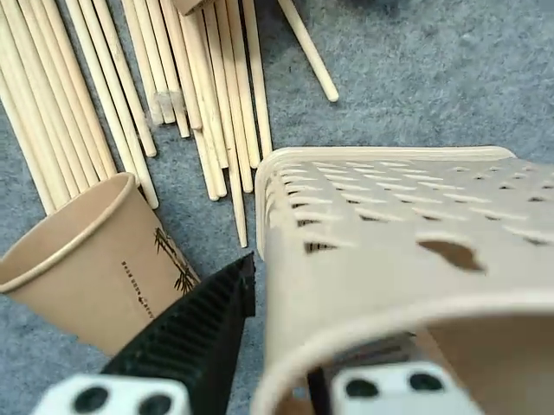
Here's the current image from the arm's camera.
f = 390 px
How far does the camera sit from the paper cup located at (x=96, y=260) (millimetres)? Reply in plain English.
In this image, the depth of the paper cup located at (x=96, y=260) is roughly 165 mm.
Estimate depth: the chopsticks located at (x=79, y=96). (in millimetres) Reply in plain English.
The depth of the chopsticks located at (x=79, y=96) is 201 mm.
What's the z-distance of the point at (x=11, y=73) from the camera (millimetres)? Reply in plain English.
The z-distance from the camera to the point at (x=11, y=73) is 197 mm.
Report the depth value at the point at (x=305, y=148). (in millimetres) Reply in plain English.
Relative to the camera, the point at (x=305, y=148) sits at a depth of 212 mm.
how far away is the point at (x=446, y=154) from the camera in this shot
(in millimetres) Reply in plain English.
The camera is separated from the point at (x=446, y=154) by 214 mm.
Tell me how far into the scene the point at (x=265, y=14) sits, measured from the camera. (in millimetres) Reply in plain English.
The image puts the point at (x=265, y=14) at a depth of 193 mm.
